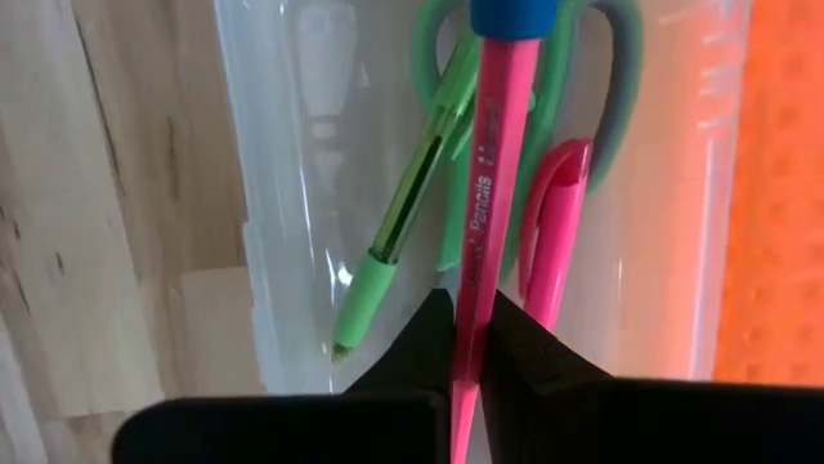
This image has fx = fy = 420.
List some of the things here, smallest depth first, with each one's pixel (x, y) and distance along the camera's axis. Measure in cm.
pink pen: [513, 31]; 5.6 cm
green pen: [448, 124]; 12.1 cm
green scissors: [425, 26]; 12.3 cm
pink pen: [556, 193]; 12.8 cm
clear plastic bin: [328, 115]; 13.2 cm
orange plastic basket: [771, 328]; 16.4 cm

